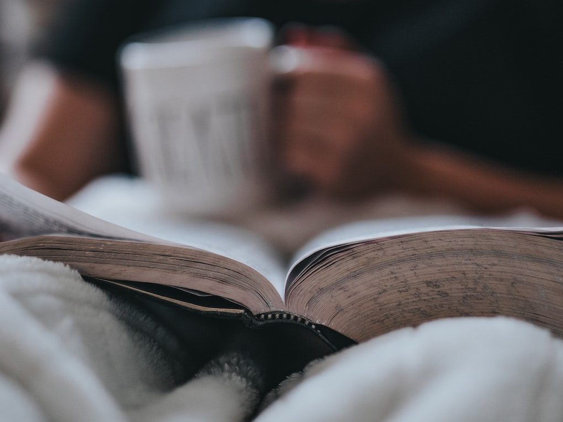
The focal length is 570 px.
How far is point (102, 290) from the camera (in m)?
0.189
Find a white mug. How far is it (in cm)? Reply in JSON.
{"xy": [202, 114], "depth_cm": 32.5}
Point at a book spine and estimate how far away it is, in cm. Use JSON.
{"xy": [304, 323], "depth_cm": 18.6}
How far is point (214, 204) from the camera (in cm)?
34.7
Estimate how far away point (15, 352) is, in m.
0.156
